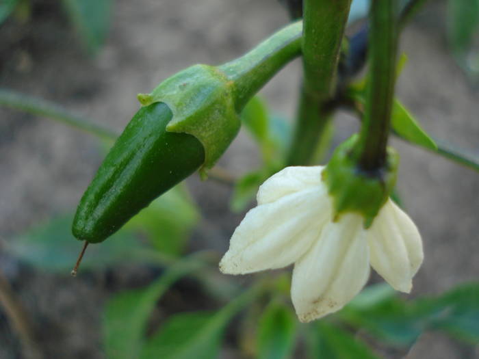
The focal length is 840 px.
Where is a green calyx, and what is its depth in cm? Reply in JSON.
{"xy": [200, 107], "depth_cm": 9.9}
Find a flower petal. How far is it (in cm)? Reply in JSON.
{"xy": [277, 232], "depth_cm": 10.1}
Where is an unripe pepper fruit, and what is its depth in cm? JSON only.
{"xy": [135, 172], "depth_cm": 9.9}
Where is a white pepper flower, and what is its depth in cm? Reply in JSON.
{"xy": [321, 243], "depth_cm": 10.2}
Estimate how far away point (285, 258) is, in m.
0.102
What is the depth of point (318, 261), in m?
0.101
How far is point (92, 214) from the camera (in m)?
0.100
